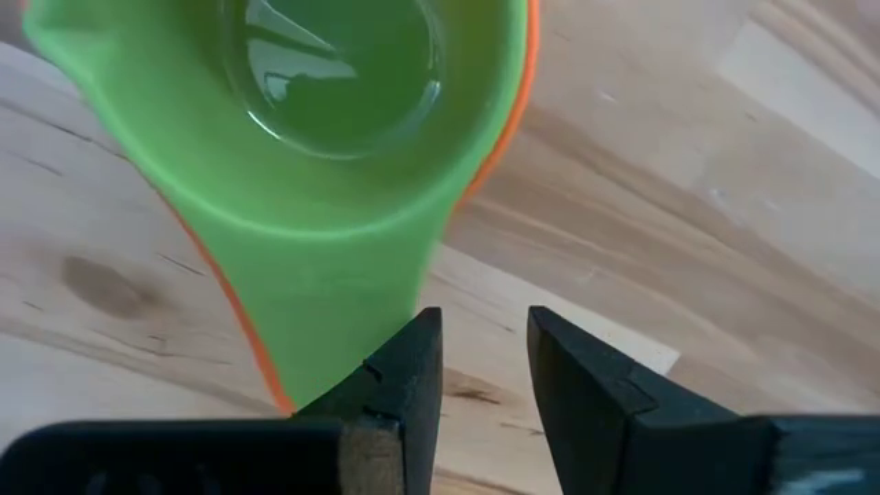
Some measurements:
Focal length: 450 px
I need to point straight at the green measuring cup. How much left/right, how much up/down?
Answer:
left: 4.0 centimetres / up: 2.8 centimetres
